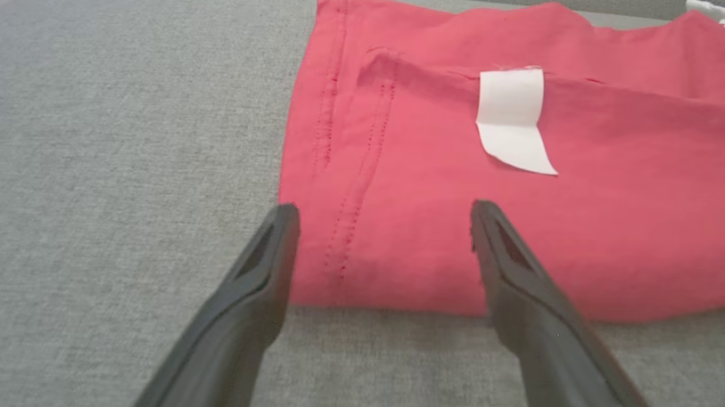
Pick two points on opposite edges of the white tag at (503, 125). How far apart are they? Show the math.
Real size ≈ 2.5 cm
Endpoints: (478, 129), (538, 120)
Size in pixels = √((538 − 478)² + (129 − 120)²) = 61 px
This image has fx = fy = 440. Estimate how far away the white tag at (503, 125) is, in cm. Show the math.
Distance from the camera = focal length × real size / size in pixels = 440 × 2.5 / 61 = 18.0 cm
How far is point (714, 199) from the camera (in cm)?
15.1
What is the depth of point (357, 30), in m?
0.234
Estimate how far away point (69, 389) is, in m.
0.110
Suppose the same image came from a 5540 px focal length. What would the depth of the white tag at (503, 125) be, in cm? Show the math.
Distance from the camera = focal length × real size / size in pixels = 5540 × 2.5 / 61 = 227.0 cm
